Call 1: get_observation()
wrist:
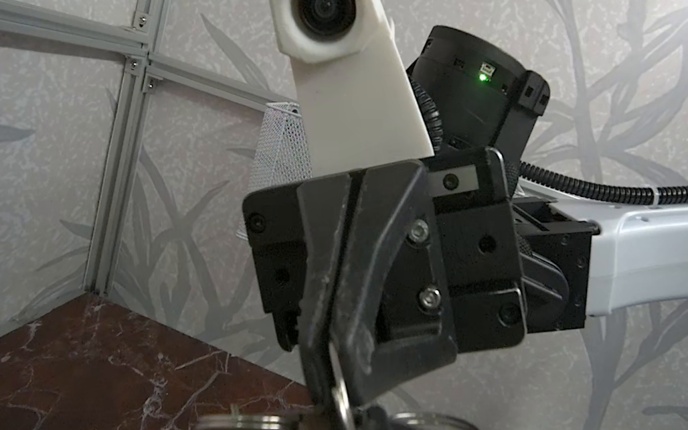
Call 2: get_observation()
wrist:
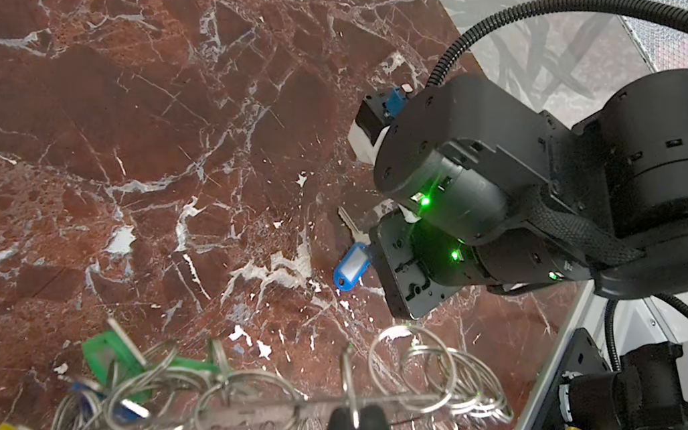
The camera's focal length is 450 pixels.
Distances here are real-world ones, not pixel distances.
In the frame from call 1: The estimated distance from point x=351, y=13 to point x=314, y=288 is 87 millimeters.
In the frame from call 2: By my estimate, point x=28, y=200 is 291 millimeters from the camera.
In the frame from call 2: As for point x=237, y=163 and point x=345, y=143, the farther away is point x=345, y=143.
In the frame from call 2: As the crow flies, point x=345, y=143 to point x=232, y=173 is 131 millimeters.
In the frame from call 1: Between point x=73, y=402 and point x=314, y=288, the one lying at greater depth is point x=73, y=402.
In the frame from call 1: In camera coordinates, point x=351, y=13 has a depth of 146 millimeters.
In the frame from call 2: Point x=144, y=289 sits 314 millimeters from the camera.
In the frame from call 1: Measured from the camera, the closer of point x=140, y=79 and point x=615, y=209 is point x=615, y=209.
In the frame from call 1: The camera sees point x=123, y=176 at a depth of 756 millimeters.
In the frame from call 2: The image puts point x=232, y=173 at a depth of 378 millimeters.
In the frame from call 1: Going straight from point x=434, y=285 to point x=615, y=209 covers 183 millimeters.
